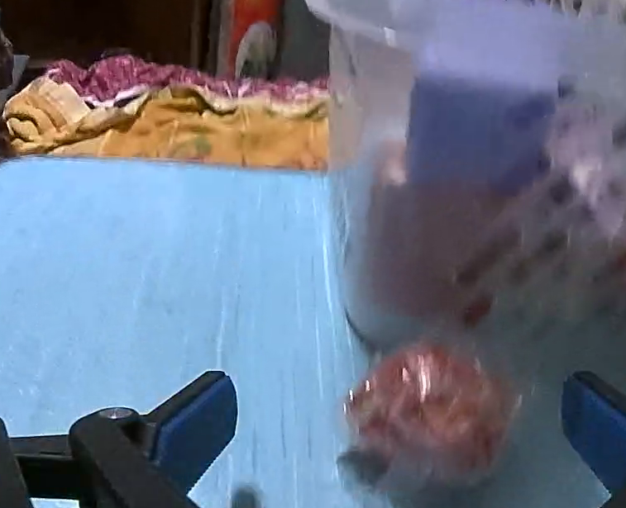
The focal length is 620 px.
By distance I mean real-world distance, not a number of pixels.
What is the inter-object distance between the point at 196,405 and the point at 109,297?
0.122 meters

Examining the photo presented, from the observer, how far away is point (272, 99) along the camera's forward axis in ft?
3.581

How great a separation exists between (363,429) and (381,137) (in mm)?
83

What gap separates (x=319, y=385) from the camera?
0.202 m

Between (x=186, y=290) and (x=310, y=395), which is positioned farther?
(x=186, y=290)

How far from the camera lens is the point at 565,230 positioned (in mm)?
174

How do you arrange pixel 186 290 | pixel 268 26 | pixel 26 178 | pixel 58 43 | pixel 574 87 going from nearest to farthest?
pixel 574 87, pixel 186 290, pixel 26 178, pixel 58 43, pixel 268 26

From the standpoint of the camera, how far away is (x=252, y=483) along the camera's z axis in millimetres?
166

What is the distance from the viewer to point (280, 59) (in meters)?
2.518

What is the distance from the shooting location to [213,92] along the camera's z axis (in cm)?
111.0

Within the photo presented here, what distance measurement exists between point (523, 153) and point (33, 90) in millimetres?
1114

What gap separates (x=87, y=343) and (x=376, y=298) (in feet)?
0.336

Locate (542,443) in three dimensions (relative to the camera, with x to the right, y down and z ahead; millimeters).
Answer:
(74, 63, 187)

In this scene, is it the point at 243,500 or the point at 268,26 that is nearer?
the point at 243,500

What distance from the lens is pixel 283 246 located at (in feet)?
0.878

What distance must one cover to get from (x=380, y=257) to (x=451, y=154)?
0.152 feet

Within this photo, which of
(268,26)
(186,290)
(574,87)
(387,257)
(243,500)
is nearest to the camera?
(574,87)

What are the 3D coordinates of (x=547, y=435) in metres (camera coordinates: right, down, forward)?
(0.077, 0.062, 0.189)

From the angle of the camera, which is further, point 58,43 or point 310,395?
point 58,43

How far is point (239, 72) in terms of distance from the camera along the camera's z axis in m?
2.392

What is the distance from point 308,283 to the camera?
24.8 centimetres

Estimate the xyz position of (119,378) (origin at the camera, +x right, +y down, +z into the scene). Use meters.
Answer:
(-0.065, 0.041, 0.194)

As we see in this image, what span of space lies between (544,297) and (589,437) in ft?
0.270
